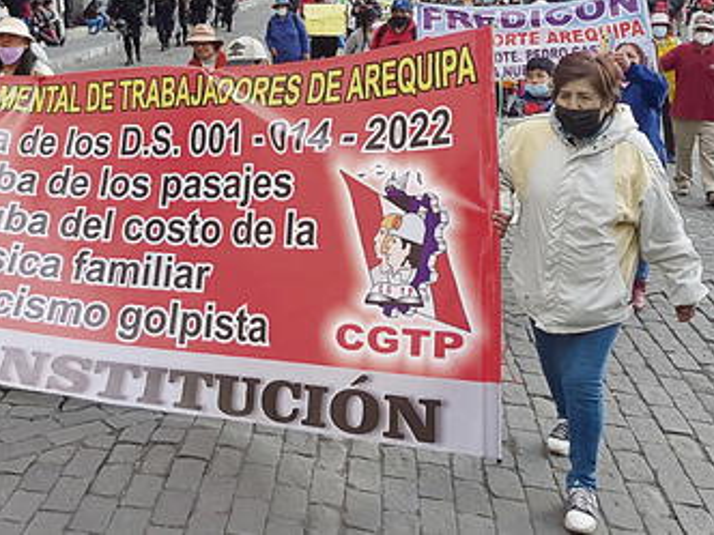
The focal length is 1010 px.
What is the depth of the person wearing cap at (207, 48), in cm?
721.5
